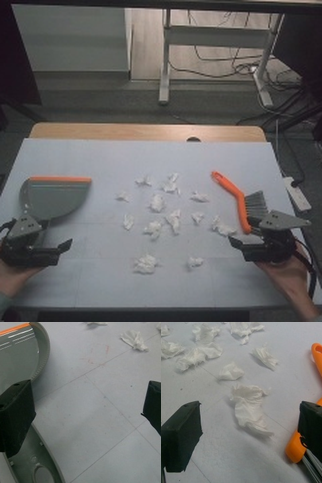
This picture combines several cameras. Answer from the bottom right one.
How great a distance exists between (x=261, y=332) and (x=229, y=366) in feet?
0.447

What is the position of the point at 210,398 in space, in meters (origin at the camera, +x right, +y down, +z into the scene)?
(-0.039, -0.005, 0.184)

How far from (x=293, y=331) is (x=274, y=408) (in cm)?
20.4

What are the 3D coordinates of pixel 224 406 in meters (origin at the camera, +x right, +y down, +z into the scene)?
(-0.021, 0.005, 0.177)

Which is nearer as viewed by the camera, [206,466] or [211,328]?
[206,466]

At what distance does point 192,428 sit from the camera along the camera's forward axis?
0.269 ft

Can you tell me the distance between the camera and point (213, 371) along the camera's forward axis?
215 millimetres

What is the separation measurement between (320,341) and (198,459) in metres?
0.289

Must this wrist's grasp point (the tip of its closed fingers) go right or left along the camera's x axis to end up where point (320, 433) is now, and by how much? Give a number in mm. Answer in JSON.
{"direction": "right", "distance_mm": 37}

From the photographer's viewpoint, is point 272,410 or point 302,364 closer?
point 272,410

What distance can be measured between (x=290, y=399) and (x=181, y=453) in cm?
15.4

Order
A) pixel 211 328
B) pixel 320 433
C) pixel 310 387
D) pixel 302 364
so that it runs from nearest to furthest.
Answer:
pixel 320 433, pixel 310 387, pixel 302 364, pixel 211 328

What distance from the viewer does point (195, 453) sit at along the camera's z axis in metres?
0.141

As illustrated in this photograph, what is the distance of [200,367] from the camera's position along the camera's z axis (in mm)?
219

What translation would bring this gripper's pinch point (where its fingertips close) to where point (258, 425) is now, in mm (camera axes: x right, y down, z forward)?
(13, 18, 46)

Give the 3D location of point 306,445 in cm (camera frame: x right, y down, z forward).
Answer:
(3.9, 2.6, 8.9)

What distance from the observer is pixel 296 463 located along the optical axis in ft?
0.460

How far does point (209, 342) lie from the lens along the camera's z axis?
0.832ft

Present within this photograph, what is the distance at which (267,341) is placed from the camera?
26.9cm

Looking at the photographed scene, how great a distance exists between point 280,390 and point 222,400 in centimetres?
7.9

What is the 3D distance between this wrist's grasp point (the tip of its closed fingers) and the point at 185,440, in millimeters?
53

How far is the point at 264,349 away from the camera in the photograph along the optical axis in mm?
228

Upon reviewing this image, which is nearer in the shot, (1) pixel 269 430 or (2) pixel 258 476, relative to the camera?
(2) pixel 258 476

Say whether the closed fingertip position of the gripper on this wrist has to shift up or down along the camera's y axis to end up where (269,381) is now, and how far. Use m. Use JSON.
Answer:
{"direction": "up", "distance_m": 0.036}

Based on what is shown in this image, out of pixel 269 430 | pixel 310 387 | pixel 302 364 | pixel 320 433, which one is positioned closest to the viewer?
pixel 320 433

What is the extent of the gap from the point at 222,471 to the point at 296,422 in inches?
3.80

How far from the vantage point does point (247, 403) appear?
172 millimetres
